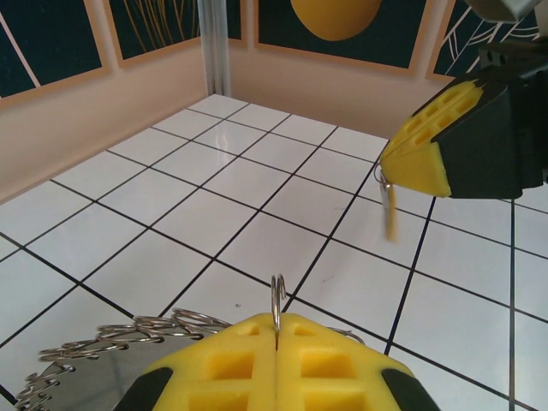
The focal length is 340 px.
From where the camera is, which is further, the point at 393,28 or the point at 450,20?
the point at 393,28

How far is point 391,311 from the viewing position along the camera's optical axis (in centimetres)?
33.5

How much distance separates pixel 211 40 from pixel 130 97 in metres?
0.23

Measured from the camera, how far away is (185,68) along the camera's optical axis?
2.333ft

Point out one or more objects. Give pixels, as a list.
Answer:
- small yellowish key (389,214)
- keyring (128,330)

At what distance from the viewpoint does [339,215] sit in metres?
0.45

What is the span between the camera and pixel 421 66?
579mm

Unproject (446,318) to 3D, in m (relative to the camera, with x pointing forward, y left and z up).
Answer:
(0.331, -0.172, -0.109)

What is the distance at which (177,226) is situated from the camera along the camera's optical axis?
0.42 m

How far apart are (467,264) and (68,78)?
1.984ft

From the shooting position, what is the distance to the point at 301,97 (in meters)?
0.72

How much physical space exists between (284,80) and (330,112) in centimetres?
12.0

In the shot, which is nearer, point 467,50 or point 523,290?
point 523,290

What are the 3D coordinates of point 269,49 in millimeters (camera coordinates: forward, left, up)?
(703, 6, 330)

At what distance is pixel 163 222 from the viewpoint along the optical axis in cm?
42.9

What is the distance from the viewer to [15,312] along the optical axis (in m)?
0.32

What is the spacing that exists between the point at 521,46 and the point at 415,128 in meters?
0.07
